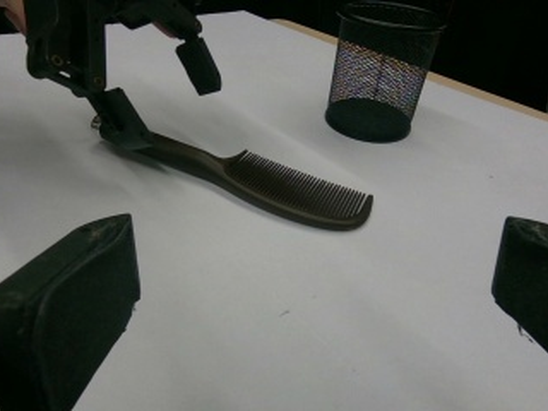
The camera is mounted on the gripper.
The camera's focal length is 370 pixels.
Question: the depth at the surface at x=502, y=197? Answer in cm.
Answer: 27.7 centimeters

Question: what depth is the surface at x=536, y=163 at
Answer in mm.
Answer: 319 millimeters

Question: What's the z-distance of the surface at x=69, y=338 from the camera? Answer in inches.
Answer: 2.5 inches

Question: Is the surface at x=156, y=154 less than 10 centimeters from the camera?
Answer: No

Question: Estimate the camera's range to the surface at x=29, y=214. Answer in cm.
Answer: 23.3 centimeters

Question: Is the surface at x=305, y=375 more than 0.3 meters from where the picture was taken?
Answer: No

